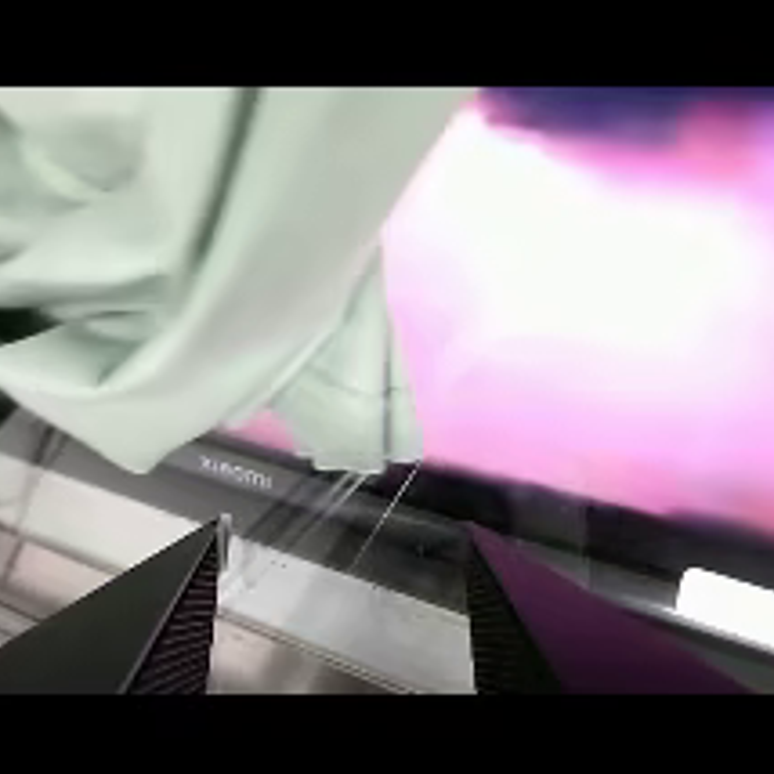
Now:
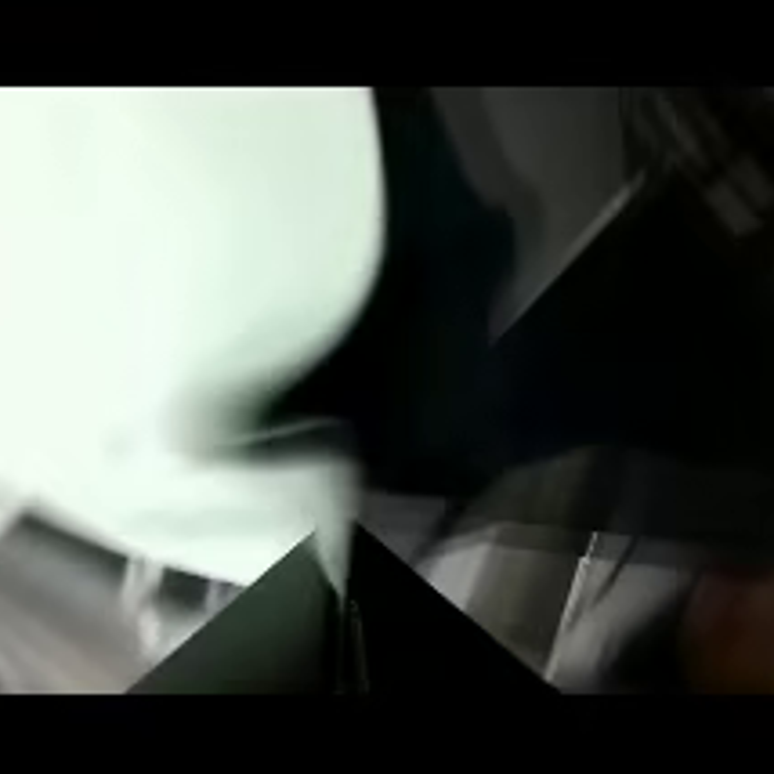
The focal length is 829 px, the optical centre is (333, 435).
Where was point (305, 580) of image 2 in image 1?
on the gripper
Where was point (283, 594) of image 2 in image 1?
on the gripper
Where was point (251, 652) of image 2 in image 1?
on the gripper
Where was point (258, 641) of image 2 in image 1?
on the gripper
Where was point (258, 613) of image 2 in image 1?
on the gripper
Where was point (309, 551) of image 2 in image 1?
on the gripper
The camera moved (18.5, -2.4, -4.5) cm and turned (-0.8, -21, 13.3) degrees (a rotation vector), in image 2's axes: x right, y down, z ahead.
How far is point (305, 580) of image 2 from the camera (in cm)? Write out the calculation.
Same point in image 1: it moves with the camera, so can't triangulate
Depth ≈ 15.9 cm
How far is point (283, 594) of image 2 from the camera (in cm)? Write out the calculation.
Same point in image 1: it moves with the camera, so can't triangulate
Depth ≈ 15.1 cm
